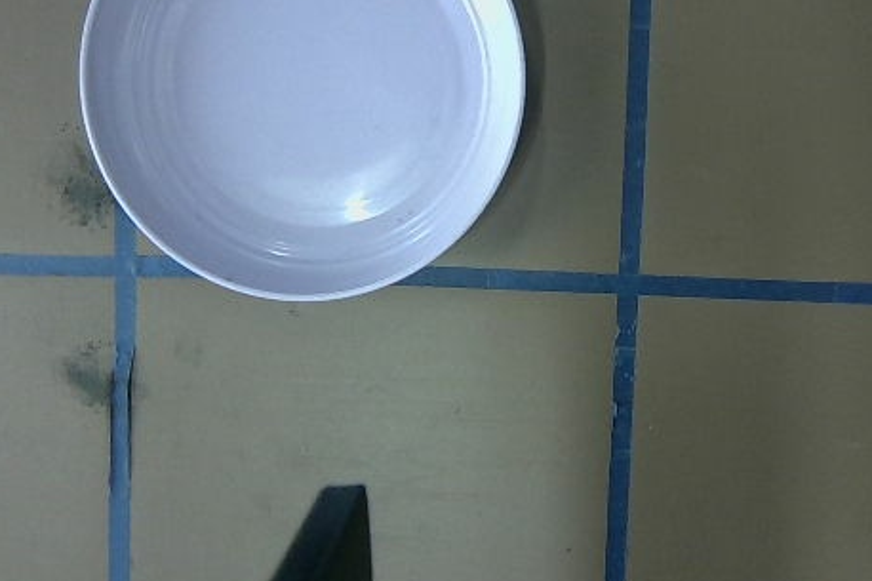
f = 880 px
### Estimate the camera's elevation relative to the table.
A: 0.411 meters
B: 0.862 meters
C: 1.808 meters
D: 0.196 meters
A

